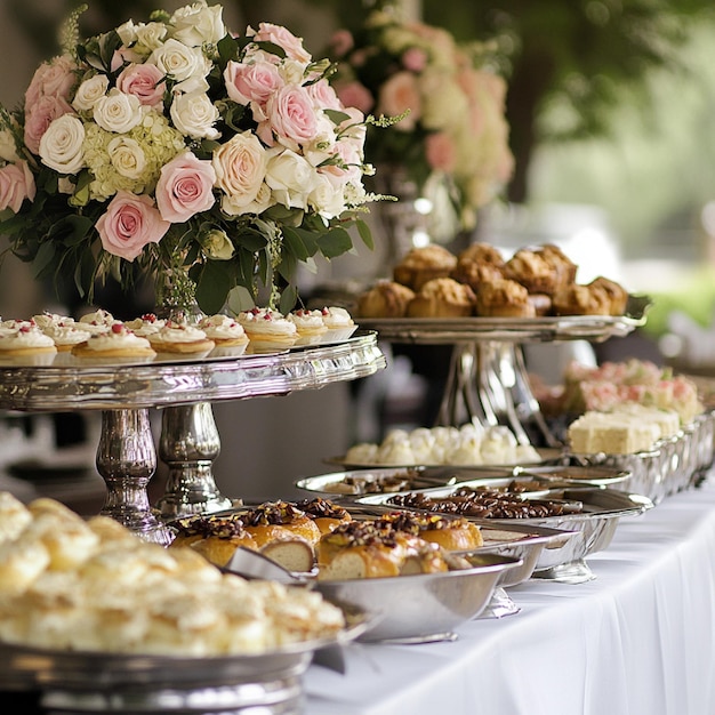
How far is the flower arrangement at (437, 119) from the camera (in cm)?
360.5
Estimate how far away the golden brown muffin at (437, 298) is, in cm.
305.8
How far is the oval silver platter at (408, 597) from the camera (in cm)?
212.8
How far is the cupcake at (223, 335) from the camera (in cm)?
239.3
